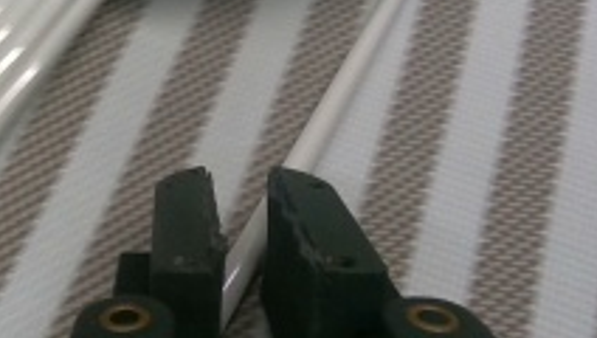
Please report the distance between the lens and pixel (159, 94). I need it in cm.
~12.4 cm
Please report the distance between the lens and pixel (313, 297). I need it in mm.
~73 mm
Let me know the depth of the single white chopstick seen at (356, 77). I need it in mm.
~133 mm
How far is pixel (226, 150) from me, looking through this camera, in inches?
~4.8 in
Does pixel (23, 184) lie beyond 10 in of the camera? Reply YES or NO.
NO
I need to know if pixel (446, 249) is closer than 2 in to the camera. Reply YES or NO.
NO
